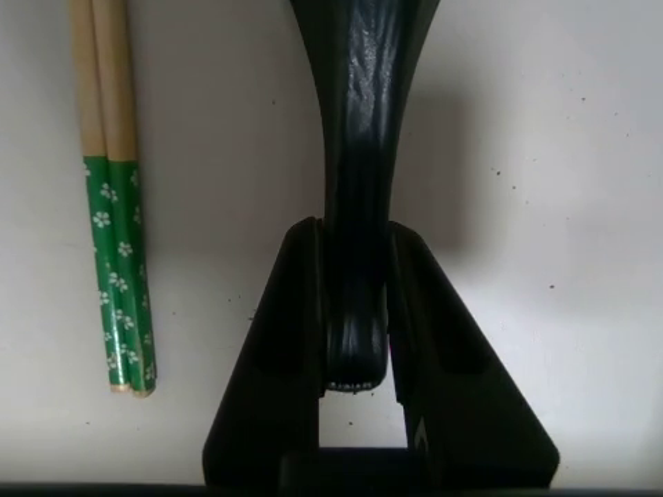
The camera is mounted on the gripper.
**Question:** Point (73,242) is how far from the camera? Reply in plain English.
**Answer:** I'd estimate 120 mm.

**Question:** Which lies at the greater depth: point (35,44) or point (620,471)? Reply in plain English.
**Answer:** Point (620,471) is further away.

**Question:** What depth does the camera see point (482,53) at? Reply in plain English.
**Answer:** The camera is 109 mm from point (482,53).

